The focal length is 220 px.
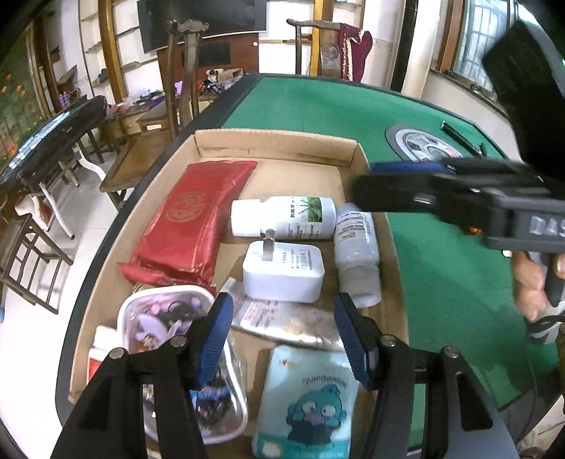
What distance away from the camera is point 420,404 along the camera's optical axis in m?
0.101

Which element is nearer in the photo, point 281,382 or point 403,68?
point 281,382

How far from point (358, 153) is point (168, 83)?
1.933 ft

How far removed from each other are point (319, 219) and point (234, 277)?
0.078 meters

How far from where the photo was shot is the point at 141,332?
101mm

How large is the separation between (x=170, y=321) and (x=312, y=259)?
98mm

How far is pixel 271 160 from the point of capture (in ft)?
0.867

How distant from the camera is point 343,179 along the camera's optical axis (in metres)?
0.247

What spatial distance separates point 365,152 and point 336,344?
272 millimetres

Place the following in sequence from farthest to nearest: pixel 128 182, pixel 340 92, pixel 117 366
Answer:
pixel 128 182 → pixel 340 92 → pixel 117 366

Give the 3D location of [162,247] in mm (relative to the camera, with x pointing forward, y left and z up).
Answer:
(152, 92, -13)

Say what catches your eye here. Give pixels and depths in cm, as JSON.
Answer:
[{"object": "shallow brown cardboard tray", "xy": [353, 154], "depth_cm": 24.7}, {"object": "white plastic bottle", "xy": [284, 217], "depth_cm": 16.0}, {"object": "red foil packet", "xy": [186, 227], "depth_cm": 16.2}, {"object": "white plug adapter", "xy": [282, 272], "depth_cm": 12.9}, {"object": "green felt table", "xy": [357, 103], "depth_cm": 44.4}]

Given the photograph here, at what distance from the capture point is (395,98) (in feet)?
1.783

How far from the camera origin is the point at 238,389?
0.095 metres

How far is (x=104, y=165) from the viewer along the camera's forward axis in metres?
1.661

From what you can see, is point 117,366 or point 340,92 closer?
point 117,366

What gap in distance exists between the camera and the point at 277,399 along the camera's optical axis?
9.5 cm

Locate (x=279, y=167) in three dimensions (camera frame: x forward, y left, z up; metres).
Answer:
(0.256, 0.004, 0.073)
